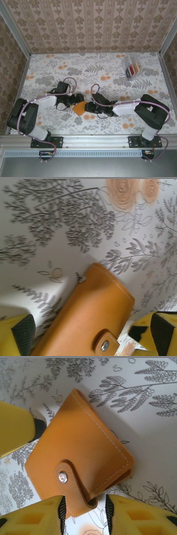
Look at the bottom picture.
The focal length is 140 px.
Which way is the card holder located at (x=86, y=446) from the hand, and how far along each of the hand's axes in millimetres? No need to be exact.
1 millimeter right / 28 millimeters up / 23 millimeters forward

